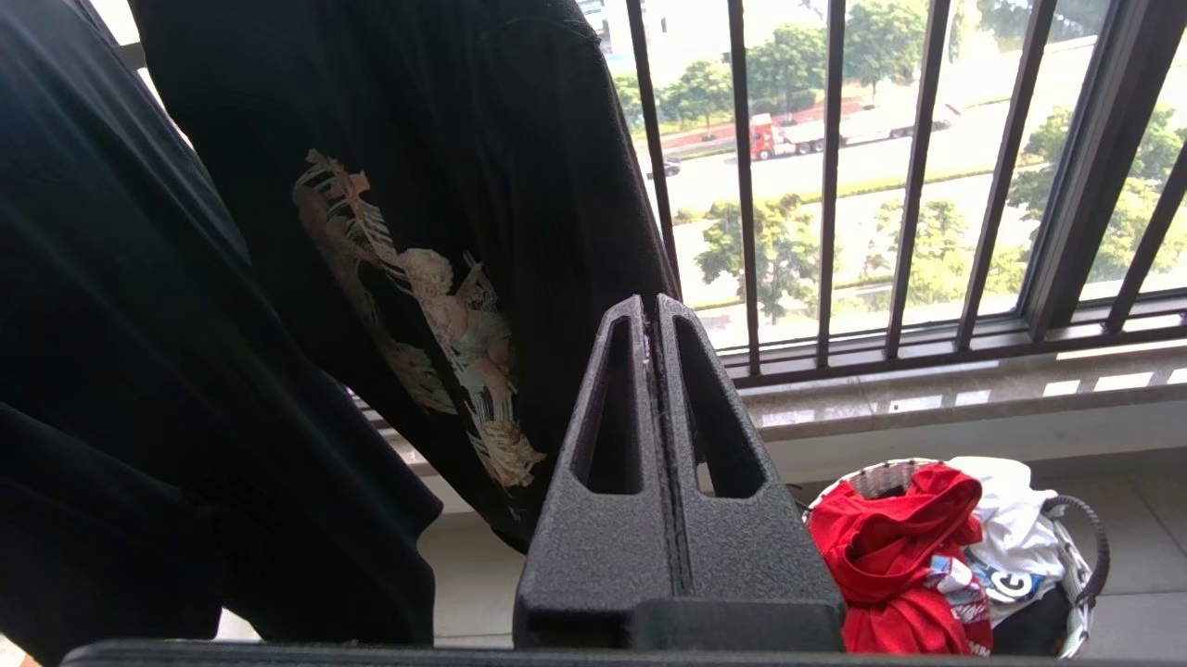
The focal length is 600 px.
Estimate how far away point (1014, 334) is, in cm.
111.7
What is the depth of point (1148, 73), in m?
0.817
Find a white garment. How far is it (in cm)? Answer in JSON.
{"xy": [1015, 563], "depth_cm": 81.3}
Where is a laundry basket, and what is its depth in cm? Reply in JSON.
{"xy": [875, 480], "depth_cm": 96.4}
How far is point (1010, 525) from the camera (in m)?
0.835
